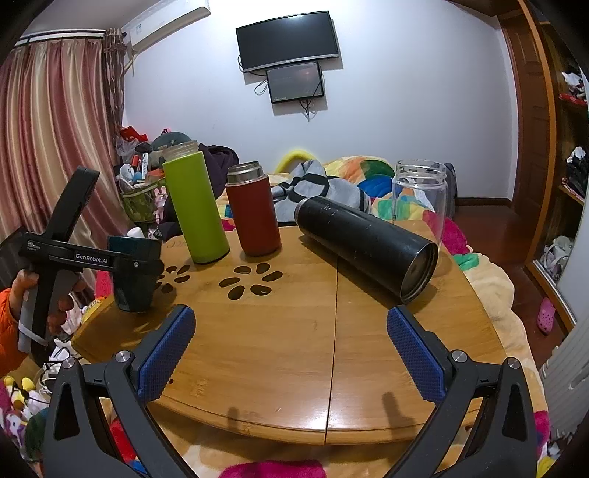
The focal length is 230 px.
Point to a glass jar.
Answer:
(420,195)

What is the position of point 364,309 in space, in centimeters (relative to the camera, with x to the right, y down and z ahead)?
(7.3, 6.3, 20.7)

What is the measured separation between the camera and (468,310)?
169 mm

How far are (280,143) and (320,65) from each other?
0.74 m

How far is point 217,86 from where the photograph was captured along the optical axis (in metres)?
1.51

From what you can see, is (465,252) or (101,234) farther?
(101,234)

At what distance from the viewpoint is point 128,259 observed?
187 mm

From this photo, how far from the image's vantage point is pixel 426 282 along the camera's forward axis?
20.7 cm

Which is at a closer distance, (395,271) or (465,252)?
(395,271)

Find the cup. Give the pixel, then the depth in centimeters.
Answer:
[134, 292], 21.4 centimeters

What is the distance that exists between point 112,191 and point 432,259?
2248 mm

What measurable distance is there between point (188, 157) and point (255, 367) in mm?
265

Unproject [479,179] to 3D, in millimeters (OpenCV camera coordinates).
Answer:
(1810, -615, 1528)

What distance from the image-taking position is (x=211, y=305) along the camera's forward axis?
246 millimetres

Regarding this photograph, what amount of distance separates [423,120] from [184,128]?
6.837 ft

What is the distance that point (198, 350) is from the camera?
0.19 meters

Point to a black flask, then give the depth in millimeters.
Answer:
(368, 245), 213 millimeters

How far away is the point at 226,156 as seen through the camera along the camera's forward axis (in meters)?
1.12

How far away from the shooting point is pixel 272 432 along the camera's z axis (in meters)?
0.11

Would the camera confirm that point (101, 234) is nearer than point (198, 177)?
No
